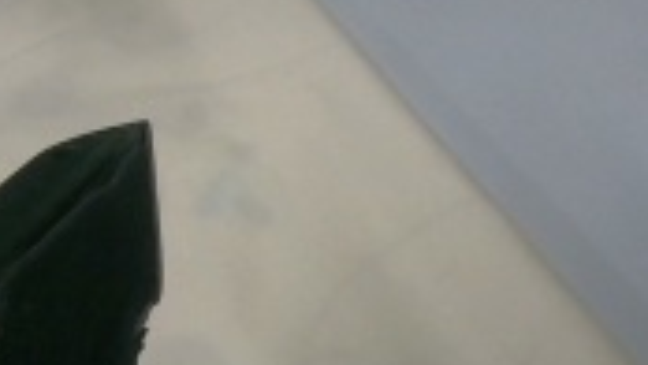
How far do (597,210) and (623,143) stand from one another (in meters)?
0.026

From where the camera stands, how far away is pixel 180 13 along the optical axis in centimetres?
28.5

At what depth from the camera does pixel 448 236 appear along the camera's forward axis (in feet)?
0.735

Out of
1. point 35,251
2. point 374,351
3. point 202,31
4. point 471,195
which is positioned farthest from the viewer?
point 202,31

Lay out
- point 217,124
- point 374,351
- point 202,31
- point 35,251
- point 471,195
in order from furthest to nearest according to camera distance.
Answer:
point 202,31 → point 217,124 → point 471,195 → point 374,351 → point 35,251

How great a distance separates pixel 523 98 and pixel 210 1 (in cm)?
11.5

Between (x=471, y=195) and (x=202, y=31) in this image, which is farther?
(x=202, y=31)

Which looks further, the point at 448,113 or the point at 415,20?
the point at 415,20

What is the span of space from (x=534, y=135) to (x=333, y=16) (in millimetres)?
82

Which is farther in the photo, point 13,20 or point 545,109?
point 13,20

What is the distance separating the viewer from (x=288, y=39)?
27.3 centimetres

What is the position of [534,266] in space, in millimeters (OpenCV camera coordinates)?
(57, 22, 216)

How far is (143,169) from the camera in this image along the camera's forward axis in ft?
0.300

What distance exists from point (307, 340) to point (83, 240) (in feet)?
0.462

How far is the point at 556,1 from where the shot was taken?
0.882ft

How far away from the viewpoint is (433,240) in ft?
0.736

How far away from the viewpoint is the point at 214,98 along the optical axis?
262 millimetres

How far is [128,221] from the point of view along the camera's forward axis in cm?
8.7

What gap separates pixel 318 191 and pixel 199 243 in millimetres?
36

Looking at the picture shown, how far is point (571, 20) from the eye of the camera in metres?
0.263

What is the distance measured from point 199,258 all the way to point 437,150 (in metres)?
0.075

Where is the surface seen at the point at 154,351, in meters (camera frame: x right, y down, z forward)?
(-0.043, 0.043, 0.217)

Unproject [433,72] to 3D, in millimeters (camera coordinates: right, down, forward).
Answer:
(36, -36, 258)
